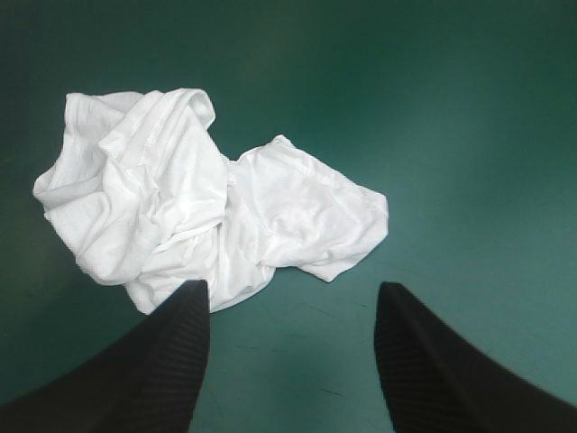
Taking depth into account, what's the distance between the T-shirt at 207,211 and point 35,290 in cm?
Somewhere around 17.8cm.
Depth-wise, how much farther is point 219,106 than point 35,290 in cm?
Point 219,106 sits 6.5cm further back.
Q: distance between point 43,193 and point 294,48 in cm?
Best guess: 30.0cm.
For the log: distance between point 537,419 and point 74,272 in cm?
I'd say 43.7cm.
